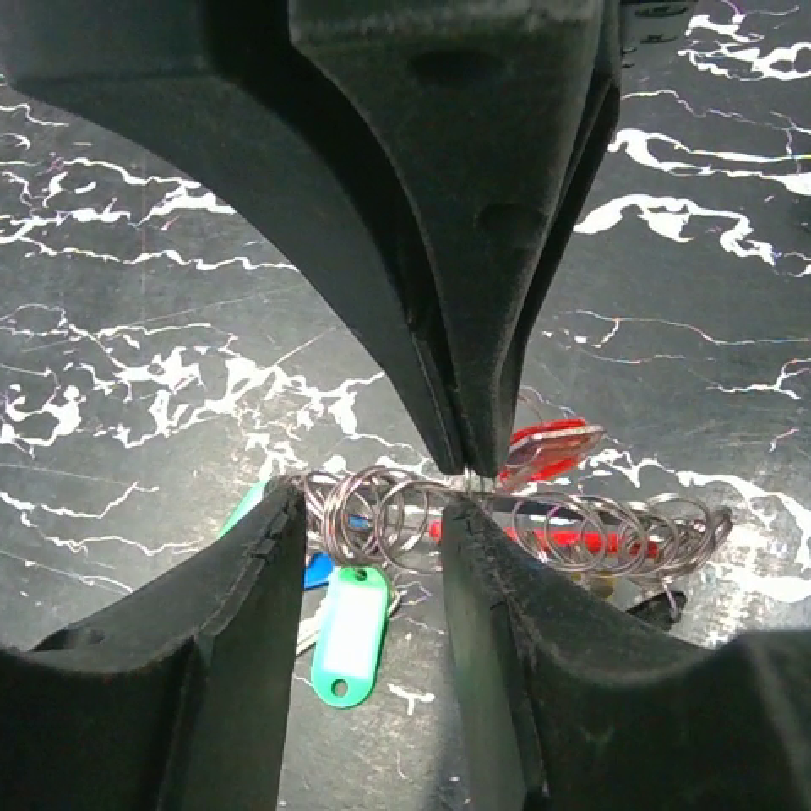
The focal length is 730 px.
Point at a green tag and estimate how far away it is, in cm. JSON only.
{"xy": [352, 629], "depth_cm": 25.7}
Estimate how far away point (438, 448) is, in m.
0.146
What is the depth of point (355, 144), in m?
0.078
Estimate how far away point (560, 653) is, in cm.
6.5
